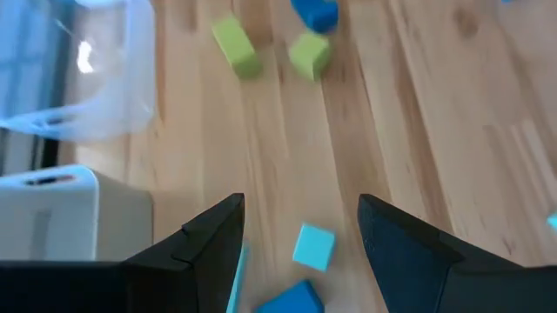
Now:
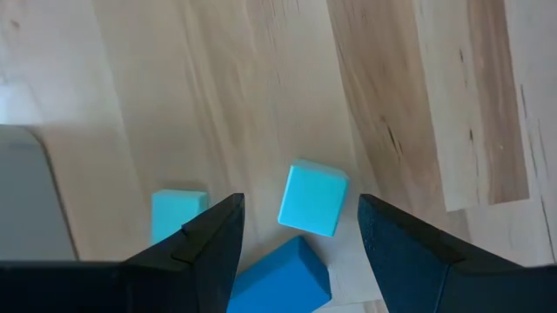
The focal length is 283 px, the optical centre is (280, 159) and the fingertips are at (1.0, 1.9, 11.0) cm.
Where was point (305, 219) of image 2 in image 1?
[309, 259]
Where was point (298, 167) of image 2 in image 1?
[306, 226]
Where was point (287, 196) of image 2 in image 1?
[299, 243]
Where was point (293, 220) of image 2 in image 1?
[301, 258]
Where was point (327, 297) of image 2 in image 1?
out of view
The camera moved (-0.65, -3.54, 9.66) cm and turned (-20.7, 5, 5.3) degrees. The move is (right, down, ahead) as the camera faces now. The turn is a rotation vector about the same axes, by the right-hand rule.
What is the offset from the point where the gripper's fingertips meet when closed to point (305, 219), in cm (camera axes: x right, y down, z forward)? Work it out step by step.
Match in image 1: (309, 259)
Lens distortion: small
Corrected for the turn = (309, 259) rotated by (20.7, -5, -5.3) degrees = (287, 151)
Parallax in y = 151 - 219 = -68 px
Pixels from centre = 151 - 159 = -8 px
Depth = (focal length * move down - pixels from centre * move ahead) / parallax = (283 * (-3.54) - (-8) * 9.66) / (-68) = (-1001.82 - (-77.28)) / (-68) = -924.54 / (-68) = 13.6 cm
Right of the camera = (x - centre x) * depth / focal length = (305 - 280) * 13.6 / 283 = 1.2 cm
Down from the camera = (y - centre y) * depth / focal length = (219 - 159) * 13.6 / 283 = 2.9 cm
Offset = (right, down, depth) - fingertips = (1.2, 2.9, 13.6) - (1.0, 1.9, 11.0) = (0.2, 1.0, 2.6) cm
Is that point where the fingertips would close? no
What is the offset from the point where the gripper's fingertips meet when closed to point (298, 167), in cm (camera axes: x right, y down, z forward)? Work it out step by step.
Match in image 1: (306, 226)
Lens distortion: small
Corrected for the turn = (306, 226) rotated by (20.7, -5, -5.3) degrees = (282, 121)
Parallax in y = 121 - 167 = -46 px
Pixels from centre = 121 - 159 = -38 px
Depth = (focal length * move down - pixels from centre * move ahead) / parallax = (283 * (-3.54) - (-38) * 9.66) / (-46) = (-1001.82 - (-367.08)) / (-46) = -634.74 / (-46) = 13.8 cm
Right of the camera = (x - centre x) * depth / focal length = (298 - 280) * 13.8 / 283 = 0.9 cm
Down from the camera = (y - centre y) * depth / focal length = (167 - 159) * 13.8 / 283 = 0.4 cm
Offset = (right, down, depth) - fingertips = (0.9, 0.4, 13.8) - (1.0, 1.9, 11.0) = (-0.1, -1.5, 2.8) cm
Is that point where the fingertips would close? no
